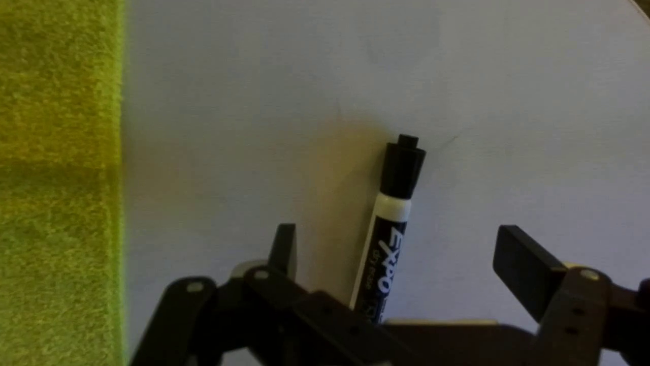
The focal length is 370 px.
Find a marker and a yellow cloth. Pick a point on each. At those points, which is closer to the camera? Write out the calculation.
Marker: pixel (404, 156), depth ≈ 16.7 cm
Yellow cloth: pixel (59, 33), depth ≈ 13.8 cm
Comparison: 13.8 < 16.7
Closer to the camera: yellow cloth
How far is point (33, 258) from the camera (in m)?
0.157
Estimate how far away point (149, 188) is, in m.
0.162
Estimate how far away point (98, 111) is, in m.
0.147
